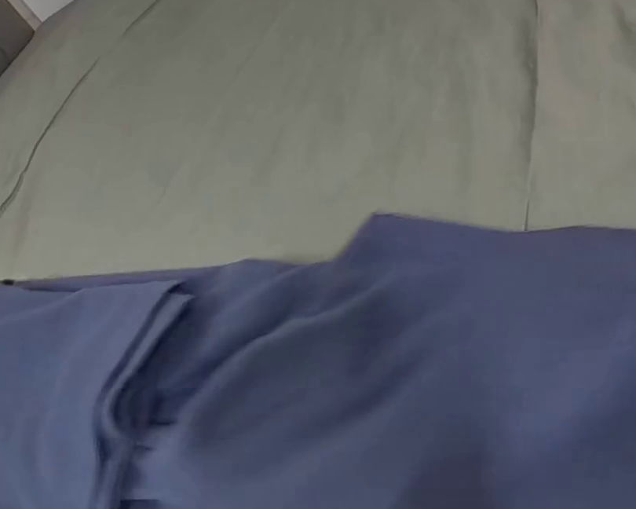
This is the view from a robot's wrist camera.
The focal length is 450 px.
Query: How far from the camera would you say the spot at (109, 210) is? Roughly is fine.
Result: 305 millimetres
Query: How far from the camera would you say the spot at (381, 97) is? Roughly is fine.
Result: 268 millimetres
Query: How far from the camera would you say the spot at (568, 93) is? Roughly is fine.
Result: 225 millimetres
